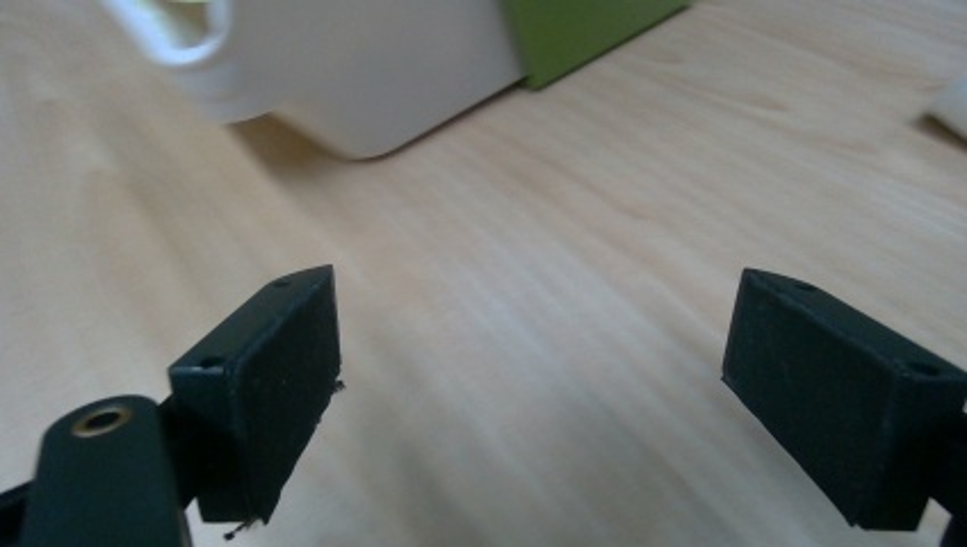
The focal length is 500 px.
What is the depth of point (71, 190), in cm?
17.5
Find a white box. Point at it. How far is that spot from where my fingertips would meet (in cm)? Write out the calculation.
Where the fingertips would meet: at (521, 302), depth: about 11.2 cm
White box: at (377, 78), depth: about 16.2 cm
Ahead = object depth - fingertip depth = 16.2 - 11.2 = 5.0 cm
Right of the fingertips: about -4.3 cm
Down from the fingertips: about -7.0 cm
Distance = sqrt(ahead^2 + right^2 + down^2) = sqrt(5.0^2 + (-4.3)^2 + (-7.0)^2) = 9.6 cm
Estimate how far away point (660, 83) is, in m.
0.214
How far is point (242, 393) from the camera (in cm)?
6.3
